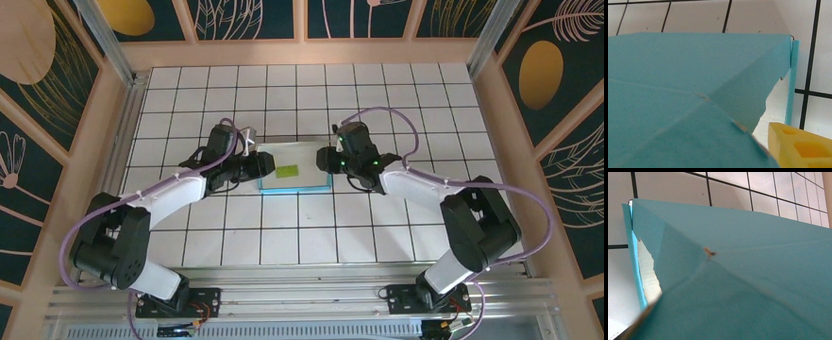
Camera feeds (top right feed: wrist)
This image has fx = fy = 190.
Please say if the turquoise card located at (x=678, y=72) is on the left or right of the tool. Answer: Left, judging by the image.
